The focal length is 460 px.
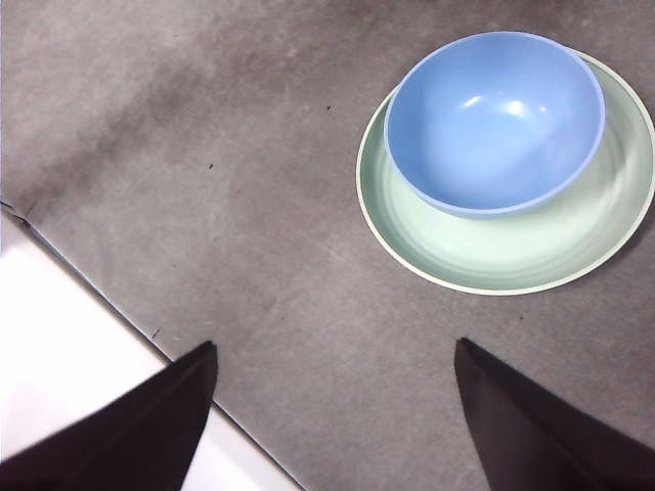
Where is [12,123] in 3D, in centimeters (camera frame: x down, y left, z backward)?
(-14.4, 38.4, -54.9)

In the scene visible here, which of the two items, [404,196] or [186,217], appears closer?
[404,196]

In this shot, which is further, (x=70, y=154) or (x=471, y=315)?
(x=70, y=154)

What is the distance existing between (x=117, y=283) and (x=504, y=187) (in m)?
0.34

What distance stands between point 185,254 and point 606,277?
0.33 metres

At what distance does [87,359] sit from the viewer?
403 mm

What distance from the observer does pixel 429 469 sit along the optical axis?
30.0cm

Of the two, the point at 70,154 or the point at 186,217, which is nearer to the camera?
the point at 186,217

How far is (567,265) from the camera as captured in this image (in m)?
0.30

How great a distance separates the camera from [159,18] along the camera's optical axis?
532 millimetres

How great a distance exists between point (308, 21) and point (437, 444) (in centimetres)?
39.7

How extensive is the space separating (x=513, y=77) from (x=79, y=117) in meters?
0.45

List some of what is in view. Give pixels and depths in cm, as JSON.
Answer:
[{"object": "plate", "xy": [532, 244], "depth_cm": 32.4}, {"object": "bowl", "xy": [493, 120], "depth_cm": 36.6}]

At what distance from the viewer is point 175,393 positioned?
0.10 meters

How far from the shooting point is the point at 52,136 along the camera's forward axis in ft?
1.70

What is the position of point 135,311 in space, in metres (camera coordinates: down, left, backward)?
(0.059, 0.176, -0.407)

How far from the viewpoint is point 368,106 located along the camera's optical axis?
40.8cm

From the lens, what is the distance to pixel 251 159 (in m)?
0.42
